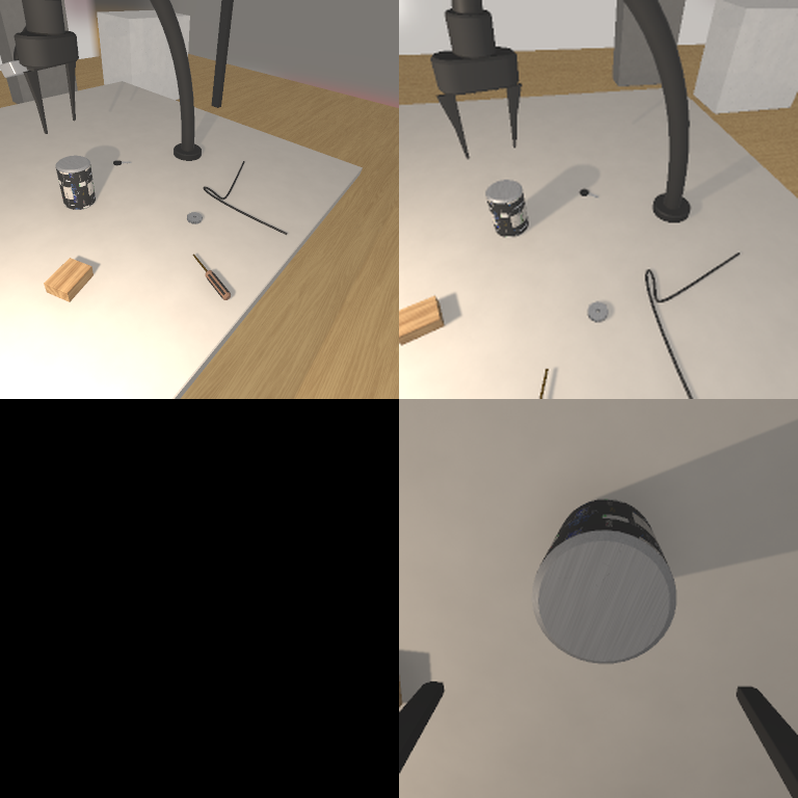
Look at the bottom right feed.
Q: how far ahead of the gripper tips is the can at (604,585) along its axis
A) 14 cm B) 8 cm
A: B
